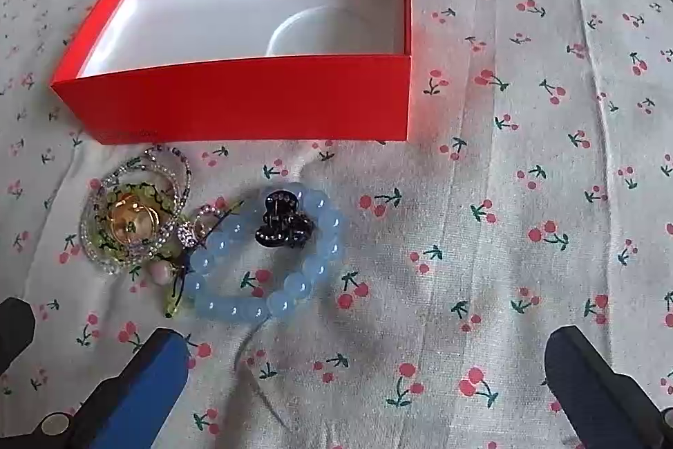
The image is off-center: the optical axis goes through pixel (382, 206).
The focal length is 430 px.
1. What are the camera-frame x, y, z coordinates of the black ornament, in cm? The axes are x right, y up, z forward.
(-3.7, -0.8, 18.2)
